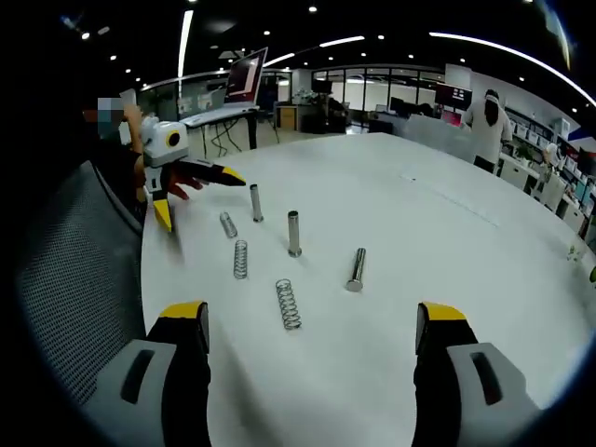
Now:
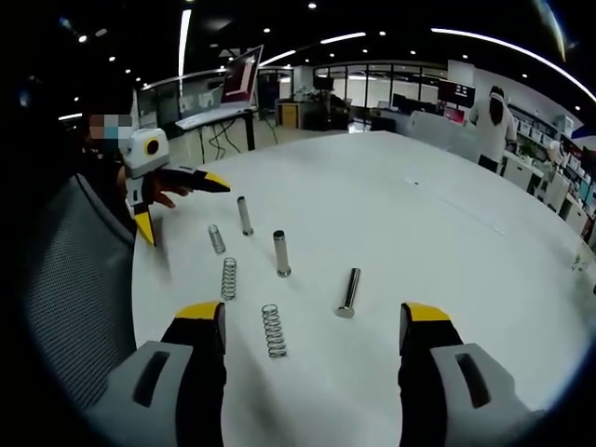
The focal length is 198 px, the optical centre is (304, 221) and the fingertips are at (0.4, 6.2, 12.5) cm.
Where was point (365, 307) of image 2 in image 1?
[372, 281]
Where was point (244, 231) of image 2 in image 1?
[254, 218]
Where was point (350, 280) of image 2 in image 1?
[356, 258]
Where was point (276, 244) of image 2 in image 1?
[289, 223]
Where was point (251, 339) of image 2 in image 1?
[265, 313]
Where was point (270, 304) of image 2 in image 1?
[284, 279]
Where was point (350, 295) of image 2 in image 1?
[358, 271]
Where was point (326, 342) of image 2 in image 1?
[337, 314]
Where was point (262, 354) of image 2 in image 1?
[277, 327]
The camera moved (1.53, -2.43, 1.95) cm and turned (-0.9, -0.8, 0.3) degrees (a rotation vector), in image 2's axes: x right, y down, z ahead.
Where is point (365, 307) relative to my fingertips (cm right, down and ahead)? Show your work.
Match in image 1: (372, 281)
Lens distortion: too large to triangulate
Depth ~ 18.2 cm
Right of the camera ~ 6.2 cm
Down from the camera ~ 8.8 cm
From the fingertips = (right, down, depth) - fingertips = (6.2, 8.8, 18.2) - (0.4, 6.2, 12.5) = (5.8, 2.6, 5.7) cm
Would the fingertips close on that exact spot? no
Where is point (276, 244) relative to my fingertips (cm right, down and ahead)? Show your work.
Match in image 1: (289, 223)
Lens distortion: small
With the camera's turn undone = (289, 223) rotated by (0.9, 0.8, -0.3) degrees = (292, 220)
Parallax in y = 220 - 244 = -24 px
Pixels from centre = 220 - 221 = -1 px
Depth = (focal length * move down - pixels from centre * move ahead) / parallax = (198 * (-2.43) - (-1) * 1.95) / (-24) = (-481.14 - (-1.95)) / (-24) = -479.19 / (-24) = 20.0 cm
Right of the camera = (x - centre x) * depth / focal length = (276 - 304) * 20.0 / 198 = -2.8 cm
Down from the camera = (y - centre y) * depth / focal length = (244 - 221) * 20.0 / 198 = 2.3 cm
From the fingertips = (right, down, depth) - fingertips = (-2.8, 2.3, 20.0) - (0.4, 6.2, 12.5) = (-3.2, -3.9, 7.5) cm
Would the fingertips close on that exact spot? no
